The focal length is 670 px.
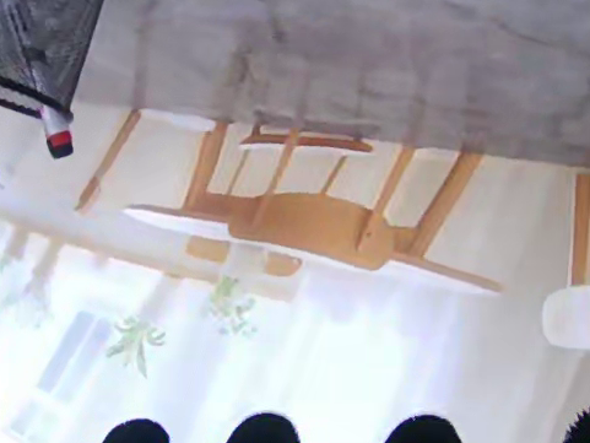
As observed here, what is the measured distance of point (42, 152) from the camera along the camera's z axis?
0.837 m

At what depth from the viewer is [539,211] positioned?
538 mm

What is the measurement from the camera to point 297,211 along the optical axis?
624 mm

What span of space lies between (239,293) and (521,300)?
9.35 inches

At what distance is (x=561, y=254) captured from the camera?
516 millimetres

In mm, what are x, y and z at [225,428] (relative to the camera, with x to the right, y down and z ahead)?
(-59, 173, 542)

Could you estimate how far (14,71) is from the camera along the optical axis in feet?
1.374

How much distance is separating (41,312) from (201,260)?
0.721 ft

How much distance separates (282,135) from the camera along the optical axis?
2.235 feet

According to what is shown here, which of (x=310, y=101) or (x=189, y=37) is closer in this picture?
(x=189, y=37)

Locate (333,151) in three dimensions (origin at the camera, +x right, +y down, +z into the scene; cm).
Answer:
(3.3, -6.3, 64.4)

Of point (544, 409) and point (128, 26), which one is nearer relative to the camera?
point (544, 409)

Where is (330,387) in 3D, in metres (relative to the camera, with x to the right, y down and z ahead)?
(0.027, 0.132, 0.525)

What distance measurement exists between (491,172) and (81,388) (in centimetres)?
42.9

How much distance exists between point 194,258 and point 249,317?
0.104 m

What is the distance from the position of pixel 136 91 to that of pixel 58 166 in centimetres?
17.9

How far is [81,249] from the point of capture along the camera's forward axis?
0.751m

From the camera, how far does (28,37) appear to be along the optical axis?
0.425m

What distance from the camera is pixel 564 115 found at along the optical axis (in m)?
0.453

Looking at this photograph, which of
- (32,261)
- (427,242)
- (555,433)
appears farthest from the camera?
(32,261)

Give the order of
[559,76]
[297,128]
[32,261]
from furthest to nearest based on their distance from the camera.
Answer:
[32,261] > [297,128] > [559,76]

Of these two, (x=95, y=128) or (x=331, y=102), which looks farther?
(x=95, y=128)

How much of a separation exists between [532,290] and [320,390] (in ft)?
0.577
